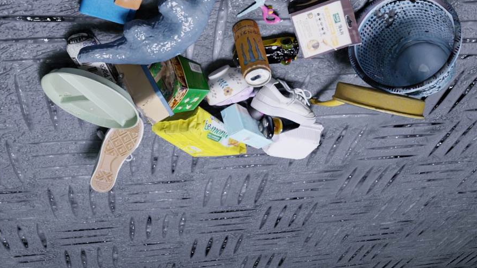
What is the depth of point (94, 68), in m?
1.029
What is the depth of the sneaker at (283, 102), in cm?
125.1
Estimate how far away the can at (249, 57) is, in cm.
103.1
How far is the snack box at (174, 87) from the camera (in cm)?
111.7
